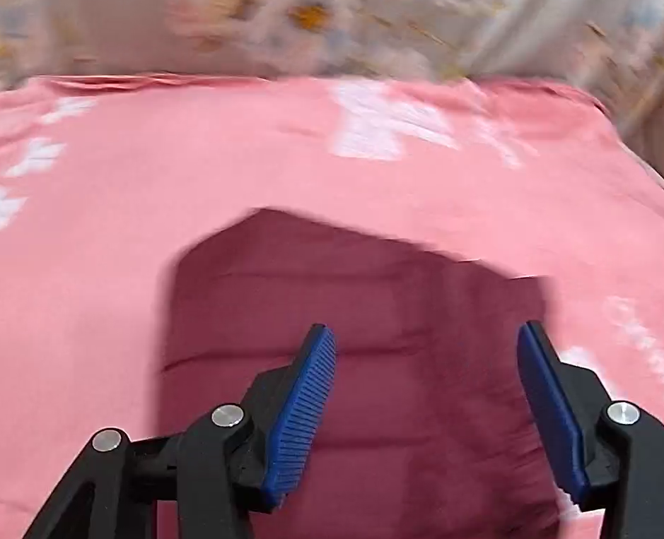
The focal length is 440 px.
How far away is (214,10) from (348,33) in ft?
0.852

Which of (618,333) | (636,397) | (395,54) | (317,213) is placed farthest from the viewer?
(395,54)

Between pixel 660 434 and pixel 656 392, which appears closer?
pixel 660 434

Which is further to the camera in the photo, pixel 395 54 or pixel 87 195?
pixel 395 54

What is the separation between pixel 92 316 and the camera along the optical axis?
398mm

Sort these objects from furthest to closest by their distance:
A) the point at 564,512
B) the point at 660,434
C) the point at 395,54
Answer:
the point at 395,54
the point at 564,512
the point at 660,434

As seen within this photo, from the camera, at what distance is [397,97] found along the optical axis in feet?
2.554

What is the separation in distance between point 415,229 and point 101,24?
66.5 centimetres

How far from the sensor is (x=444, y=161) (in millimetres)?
640

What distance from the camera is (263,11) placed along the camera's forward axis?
65.5cm

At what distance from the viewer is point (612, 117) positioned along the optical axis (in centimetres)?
78.6

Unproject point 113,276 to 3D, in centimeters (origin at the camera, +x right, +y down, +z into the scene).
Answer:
(-24.4, 1.4, 44.0)

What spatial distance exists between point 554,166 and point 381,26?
419 mm

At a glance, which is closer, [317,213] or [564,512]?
[564,512]

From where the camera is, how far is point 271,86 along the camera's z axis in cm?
77.1

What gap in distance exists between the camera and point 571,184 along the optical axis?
2.028ft

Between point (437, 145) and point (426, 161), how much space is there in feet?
0.208

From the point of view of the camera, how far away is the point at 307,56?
76.3 cm

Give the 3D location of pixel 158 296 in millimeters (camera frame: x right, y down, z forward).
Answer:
(-180, 31, 425)

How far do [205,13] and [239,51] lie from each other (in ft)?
0.339

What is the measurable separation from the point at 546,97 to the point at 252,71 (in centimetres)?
60.2

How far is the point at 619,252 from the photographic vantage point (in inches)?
19.55

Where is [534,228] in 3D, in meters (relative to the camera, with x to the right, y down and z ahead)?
(0.265, -0.051, 0.529)
